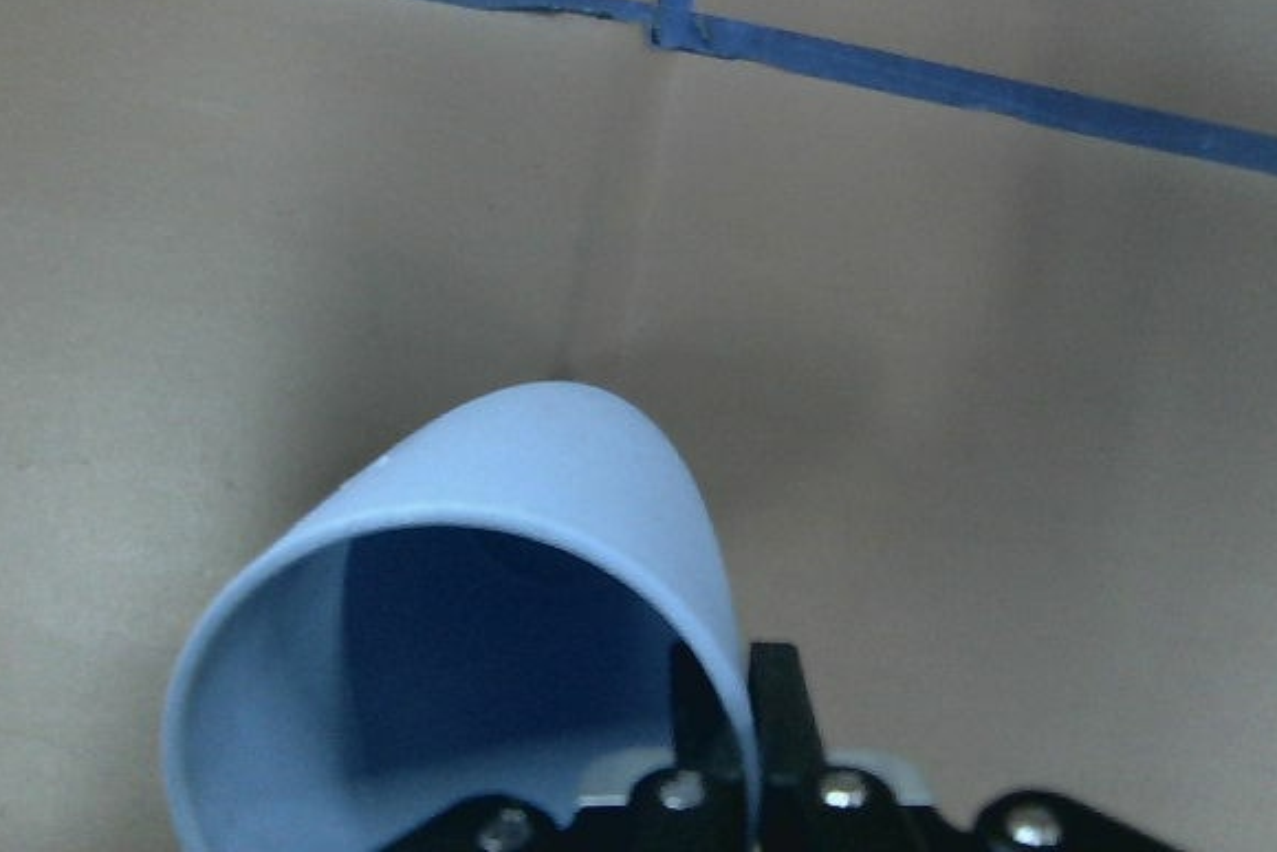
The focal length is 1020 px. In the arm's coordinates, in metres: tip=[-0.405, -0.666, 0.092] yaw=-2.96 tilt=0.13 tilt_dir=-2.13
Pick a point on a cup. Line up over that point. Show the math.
Cup: at (463, 626)
Where the gripper would land: (685, 556)
Offset right in the image ≈ -0.051 m
Offset up in the image ≈ -0.005 m
Image right, in the arm's axes = (cos(yaw), sin(yaw)) = (cos(-2.96), sin(-2.96)) = (-0.984, -0.181)
Image up, in the arm's axes = (-sin(yaw), cos(yaw)) = (0.181, -0.984)
Move = offset right * image right + offset up * image up = -0.051 * (-0.984, -0.181) + (-0.005) * (0.181, -0.984) = (0.049, 0.014) m
New position = tip + move = (-0.405, -0.666) + (0.049, 0.014) = (-0.356, -0.652) m
Length of the move = sqrt(0.049^2 + 0.014^2) = 0.051 m
Lined up already (within 0.02 m)? 0.051 >= 0.02, so no
